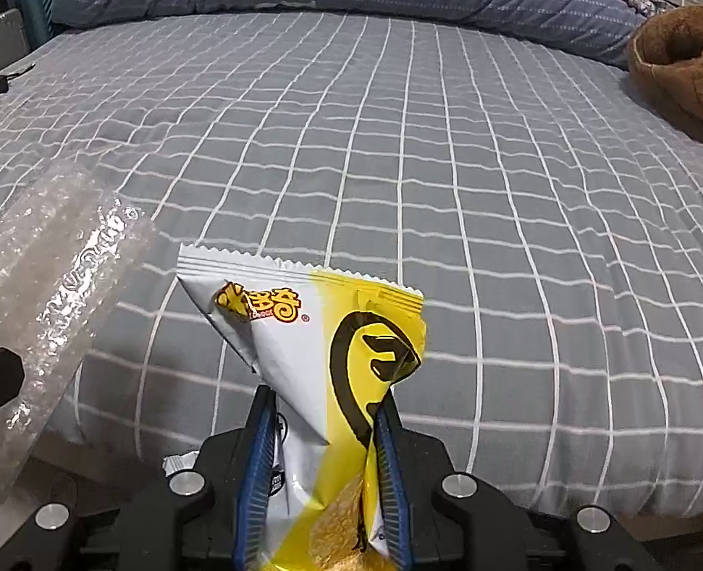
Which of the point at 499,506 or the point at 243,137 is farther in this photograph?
the point at 243,137

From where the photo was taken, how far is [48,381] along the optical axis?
0.432ft

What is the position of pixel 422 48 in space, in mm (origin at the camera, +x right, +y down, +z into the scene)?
(132, -426, 716)

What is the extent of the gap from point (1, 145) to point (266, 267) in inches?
21.85

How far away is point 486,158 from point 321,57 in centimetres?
37.2

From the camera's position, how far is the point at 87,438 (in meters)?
0.248

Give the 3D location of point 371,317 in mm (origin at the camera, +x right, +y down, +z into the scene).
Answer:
(5, 8, 119)

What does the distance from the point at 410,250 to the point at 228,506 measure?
0.849ft

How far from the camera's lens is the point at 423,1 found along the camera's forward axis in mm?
815

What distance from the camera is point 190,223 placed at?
0.331m

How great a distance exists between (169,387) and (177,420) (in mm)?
20

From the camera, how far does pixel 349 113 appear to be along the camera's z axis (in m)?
0.474

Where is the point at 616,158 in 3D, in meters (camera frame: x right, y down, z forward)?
(0.320, -0.152, 0.453)

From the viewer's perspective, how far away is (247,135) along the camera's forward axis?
0.425 meters

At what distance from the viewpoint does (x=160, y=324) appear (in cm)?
25.9

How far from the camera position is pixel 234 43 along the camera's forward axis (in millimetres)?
703

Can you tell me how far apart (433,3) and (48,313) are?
0.963 m

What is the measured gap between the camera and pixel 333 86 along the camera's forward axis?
21.26 inches

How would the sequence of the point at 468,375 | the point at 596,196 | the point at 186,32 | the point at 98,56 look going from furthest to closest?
the point at 186,32 → the point at 98,56 → the point at 596,196 → the point at 468,375

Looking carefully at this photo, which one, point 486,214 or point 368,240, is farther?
point 486,214

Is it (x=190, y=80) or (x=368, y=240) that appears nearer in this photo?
(x=368, y=240)

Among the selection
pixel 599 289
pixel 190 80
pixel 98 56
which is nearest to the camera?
pixel 599 289

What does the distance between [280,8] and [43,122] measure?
654 millimetres
